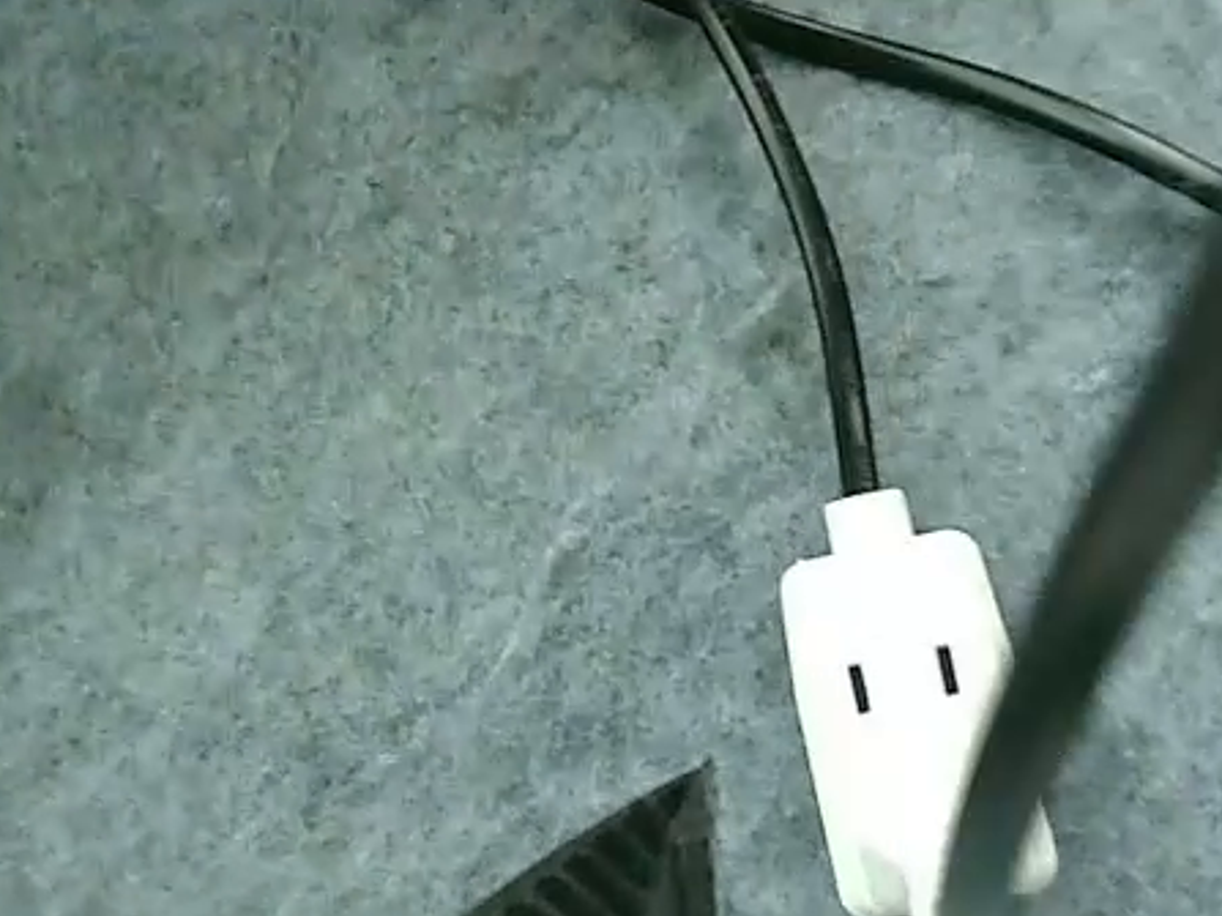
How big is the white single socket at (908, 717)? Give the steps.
Physical span ~ 5.5 cm
Edge pixels: (875, 494), (936, 897)
Apparent span = sqrt((936 - 875)**2 + (897 - 494)**2) = 408 px
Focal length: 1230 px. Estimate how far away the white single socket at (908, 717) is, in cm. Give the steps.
Depth = focal length * physical span / apparent span = 1230 * 5.5 / 408 = 16.6 cm
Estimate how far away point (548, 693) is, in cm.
19.0
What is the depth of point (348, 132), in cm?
19.9
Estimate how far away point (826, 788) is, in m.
0.167
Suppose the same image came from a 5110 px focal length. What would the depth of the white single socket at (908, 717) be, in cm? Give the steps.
Depth = focal length * physical span / apparent span = 5110 * 5.5 / 408 = 68.9 cm
